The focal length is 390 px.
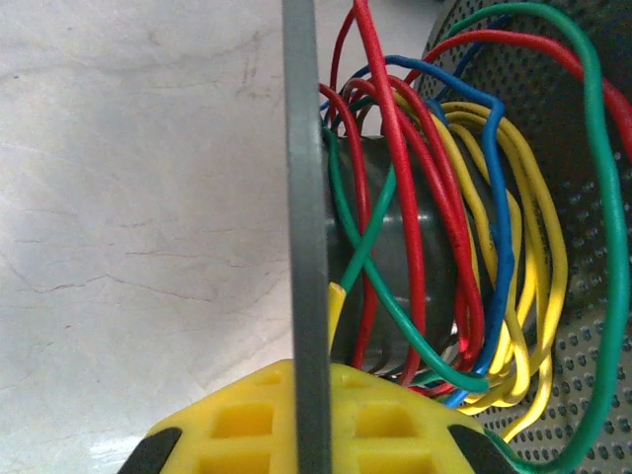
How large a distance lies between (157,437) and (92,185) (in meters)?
0.19

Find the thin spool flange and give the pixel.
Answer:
[304, 197]

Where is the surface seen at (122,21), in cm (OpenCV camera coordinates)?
(-10.9, -12.6, 22.2)

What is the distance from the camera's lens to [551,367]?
98 millimetres

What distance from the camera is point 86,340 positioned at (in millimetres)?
213

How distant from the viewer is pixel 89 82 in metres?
0.22

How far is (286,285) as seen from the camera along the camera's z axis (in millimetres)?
250

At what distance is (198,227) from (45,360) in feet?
0.35

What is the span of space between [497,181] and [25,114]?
0.767 ft

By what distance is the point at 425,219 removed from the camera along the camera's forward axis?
0.336ft

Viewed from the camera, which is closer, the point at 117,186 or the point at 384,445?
the point at 384,445

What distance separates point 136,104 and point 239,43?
0.245ft

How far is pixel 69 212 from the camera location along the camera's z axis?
212 millimetres

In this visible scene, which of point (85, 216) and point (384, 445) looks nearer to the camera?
point (384, 445)

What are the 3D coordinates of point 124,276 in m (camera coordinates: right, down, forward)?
(-0.106, 0.022, 0.220)

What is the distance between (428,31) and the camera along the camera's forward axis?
289 mm

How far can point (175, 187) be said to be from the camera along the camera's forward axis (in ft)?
0.75

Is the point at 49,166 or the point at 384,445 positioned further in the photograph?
the point at 49,166
